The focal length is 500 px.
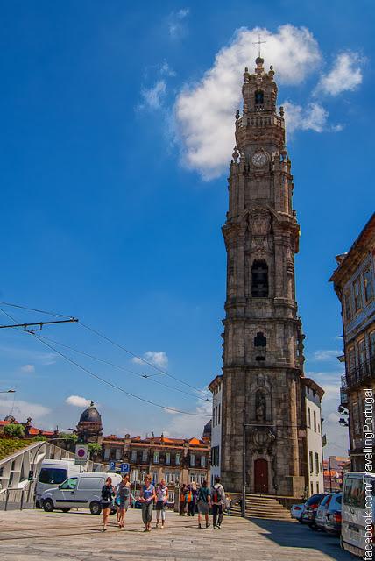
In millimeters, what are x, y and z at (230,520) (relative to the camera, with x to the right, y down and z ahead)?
(2647, 14624, 30453)

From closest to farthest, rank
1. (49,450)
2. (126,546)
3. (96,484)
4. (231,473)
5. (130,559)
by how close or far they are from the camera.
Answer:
(130,559) → (126,546) → (96,484) → (49,450) → (231,473)

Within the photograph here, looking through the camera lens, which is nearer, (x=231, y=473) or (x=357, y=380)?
(x=357, y=380)

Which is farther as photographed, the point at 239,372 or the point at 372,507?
the point at 239,372

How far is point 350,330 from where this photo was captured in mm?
31281

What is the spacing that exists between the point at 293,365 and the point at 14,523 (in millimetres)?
31904

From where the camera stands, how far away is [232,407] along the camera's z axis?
4441 centimetres

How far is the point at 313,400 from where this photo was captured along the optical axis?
53.3 m

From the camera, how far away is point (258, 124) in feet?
182

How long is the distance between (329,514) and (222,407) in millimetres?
27938

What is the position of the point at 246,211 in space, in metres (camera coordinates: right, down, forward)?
(6.00, -6.98, 50.66)

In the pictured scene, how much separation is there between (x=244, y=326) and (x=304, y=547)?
31.6 metres

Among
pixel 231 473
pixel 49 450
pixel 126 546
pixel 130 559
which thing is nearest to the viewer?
pixel 130 559

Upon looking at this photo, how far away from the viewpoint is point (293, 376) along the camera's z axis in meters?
45.1

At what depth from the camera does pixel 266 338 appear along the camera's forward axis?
46469mm

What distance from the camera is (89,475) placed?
2570cm

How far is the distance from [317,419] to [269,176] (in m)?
27.3

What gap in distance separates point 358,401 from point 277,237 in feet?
79.4

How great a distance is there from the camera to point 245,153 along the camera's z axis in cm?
5481

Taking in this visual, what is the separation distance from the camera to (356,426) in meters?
29.2

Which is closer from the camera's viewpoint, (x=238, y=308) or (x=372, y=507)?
(x=372, y=507)

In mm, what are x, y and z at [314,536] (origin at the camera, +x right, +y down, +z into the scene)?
(5169, 10428, 20375)

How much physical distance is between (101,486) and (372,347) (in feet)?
52.3
